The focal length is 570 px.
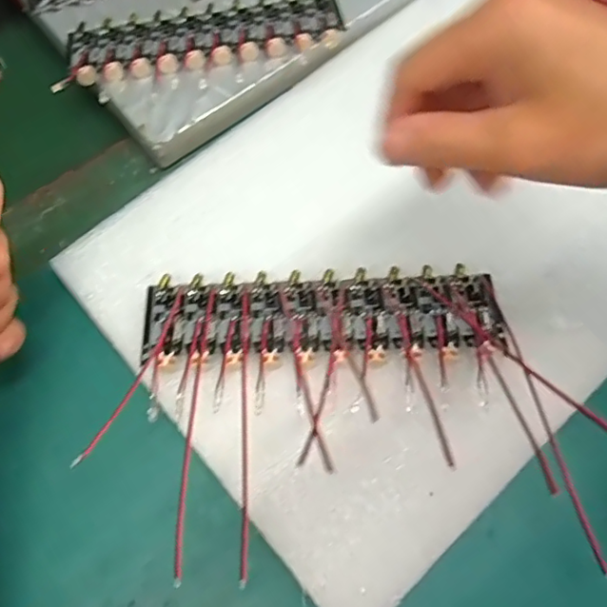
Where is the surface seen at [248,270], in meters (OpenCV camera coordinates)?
(-0.027, -0.016, 0.279)

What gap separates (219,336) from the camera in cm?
26.6

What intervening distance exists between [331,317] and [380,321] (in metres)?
0.02

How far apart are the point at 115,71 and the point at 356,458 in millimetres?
245

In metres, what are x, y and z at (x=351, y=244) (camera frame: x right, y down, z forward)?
(0.023, -0.030, 0.282)

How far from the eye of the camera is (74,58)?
0.32 m

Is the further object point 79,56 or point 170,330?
point 79,56

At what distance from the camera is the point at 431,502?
0.809 feet

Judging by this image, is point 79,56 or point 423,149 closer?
point 423,149

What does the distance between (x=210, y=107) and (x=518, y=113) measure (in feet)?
0.62

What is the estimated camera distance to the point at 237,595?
0.788 feet

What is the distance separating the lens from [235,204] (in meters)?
0.29

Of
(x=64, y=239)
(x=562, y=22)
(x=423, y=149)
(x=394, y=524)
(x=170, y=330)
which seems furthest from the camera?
(x=64, y=239)

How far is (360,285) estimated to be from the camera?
27.8 centimetres

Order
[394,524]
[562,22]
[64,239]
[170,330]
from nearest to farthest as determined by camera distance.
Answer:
1. [562,22]
2. [394,524]
3. [170,330]
4. [64,239]

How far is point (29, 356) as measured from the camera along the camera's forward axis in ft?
0.90

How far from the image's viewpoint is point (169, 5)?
1.104 ft

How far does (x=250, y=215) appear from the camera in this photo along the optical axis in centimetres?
28.9

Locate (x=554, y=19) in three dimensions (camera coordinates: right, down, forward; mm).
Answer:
(68, -78, 158)

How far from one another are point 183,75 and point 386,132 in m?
0.17

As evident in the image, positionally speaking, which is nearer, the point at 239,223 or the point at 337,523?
the point at 337,523

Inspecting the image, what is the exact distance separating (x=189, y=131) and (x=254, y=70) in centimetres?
5.2

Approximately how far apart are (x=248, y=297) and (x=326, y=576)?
12.1cm
